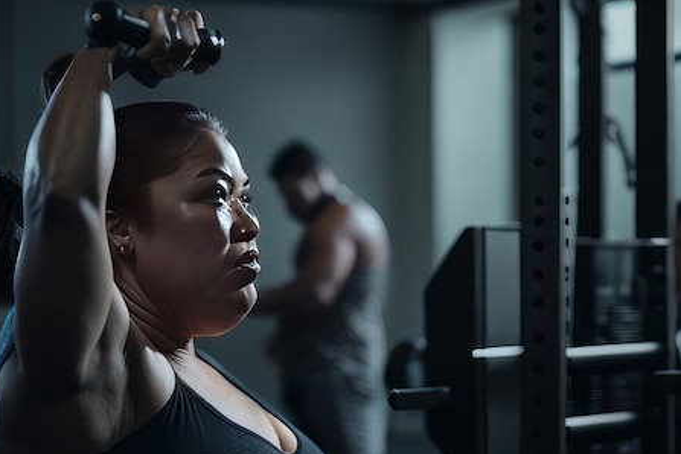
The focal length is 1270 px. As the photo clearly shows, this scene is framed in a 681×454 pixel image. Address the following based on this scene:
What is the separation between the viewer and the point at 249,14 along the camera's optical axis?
741 centimetres

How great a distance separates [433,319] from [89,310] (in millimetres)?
910

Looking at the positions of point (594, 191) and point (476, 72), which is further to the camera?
point (476, 72)

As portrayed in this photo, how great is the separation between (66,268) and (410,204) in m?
6.71

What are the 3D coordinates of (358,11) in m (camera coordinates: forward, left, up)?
(7.74, -0.11, 1.32)

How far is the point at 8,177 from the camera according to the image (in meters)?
1.47

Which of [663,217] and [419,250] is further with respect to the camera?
[419,250]

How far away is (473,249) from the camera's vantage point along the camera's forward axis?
6.28 feet

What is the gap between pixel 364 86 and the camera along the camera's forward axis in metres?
7.77

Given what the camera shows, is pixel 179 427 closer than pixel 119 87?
Yes

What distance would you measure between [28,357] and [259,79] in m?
6.34

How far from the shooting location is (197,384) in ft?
4.63

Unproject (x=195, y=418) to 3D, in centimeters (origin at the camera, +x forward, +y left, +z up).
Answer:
(133, 15, -20)

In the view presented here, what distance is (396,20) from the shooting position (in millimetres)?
7876

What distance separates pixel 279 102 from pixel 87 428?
6.33m

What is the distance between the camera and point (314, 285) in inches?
163

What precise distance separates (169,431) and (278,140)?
20.4ft

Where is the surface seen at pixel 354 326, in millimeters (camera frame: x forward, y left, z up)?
(4135, -45, -325)

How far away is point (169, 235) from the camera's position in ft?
4.51

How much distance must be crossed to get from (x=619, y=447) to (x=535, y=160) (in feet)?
2.00

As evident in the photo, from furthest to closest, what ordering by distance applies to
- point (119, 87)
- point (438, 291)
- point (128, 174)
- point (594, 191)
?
point (119, 87) → point (594, 191) → point (438, 291) → point (128, 174)

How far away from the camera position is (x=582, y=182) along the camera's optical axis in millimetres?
2904

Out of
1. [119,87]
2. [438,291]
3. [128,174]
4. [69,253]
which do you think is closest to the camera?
[69,253]
